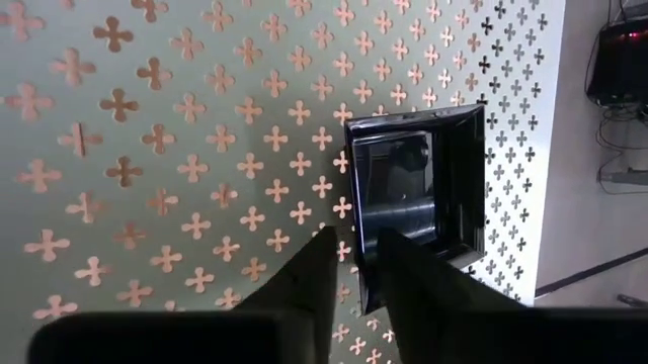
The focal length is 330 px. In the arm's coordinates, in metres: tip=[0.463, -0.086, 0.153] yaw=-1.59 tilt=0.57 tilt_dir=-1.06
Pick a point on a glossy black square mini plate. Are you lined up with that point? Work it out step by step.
Glossy black square mini plate: pixel (415, 151)
Spot straight below the gripper: (359, 237)
Gap right in the image ≈ 0.029 m
Gap up in the image ≈ 0.030 m
Image right, in the arm's axes = (cos(yaw), sin(yaw)) = (cos(-1.59), sin(-1.59)) = (-0.019, -1.000)
Image up, in the arm's axes = (-sin(yaw), cos(yaw)) = (1.000, -0.019)
Move = gap right · image right + gap up · image up = 0.029 · (-0.019, -1.000) + 0.030 · (1.000, -0.019) = (0.029, -0.030) m
New position = tip + move = (0.463, -0.086) + (0.029, -0.030) = (0.492, -0.116) m
Distance to move = √(0.029² + (-0.030)²) = 0.042 m
Lined up (within 0.02 m)? 0.042 ≥ 0.02, so no
